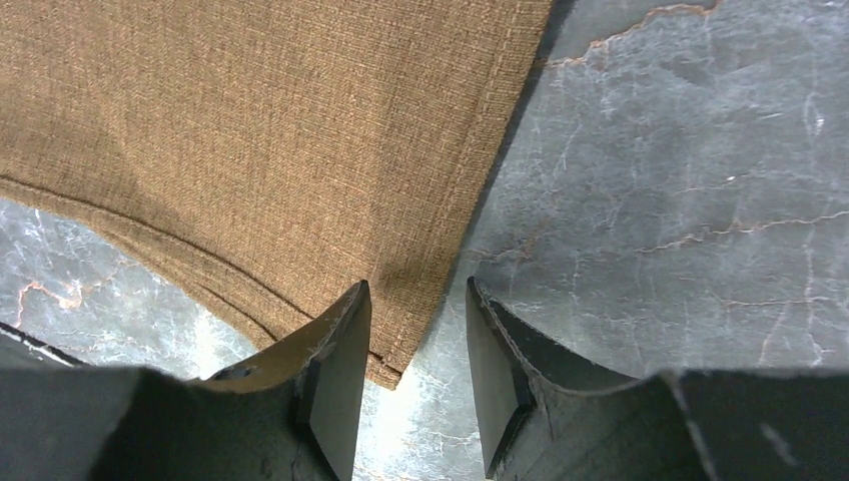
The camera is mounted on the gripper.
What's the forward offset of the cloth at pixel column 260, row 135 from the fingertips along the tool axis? 5.0 centimeters
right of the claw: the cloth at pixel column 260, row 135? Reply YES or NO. NO
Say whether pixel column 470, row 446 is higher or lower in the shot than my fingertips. lower
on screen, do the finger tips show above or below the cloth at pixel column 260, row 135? below
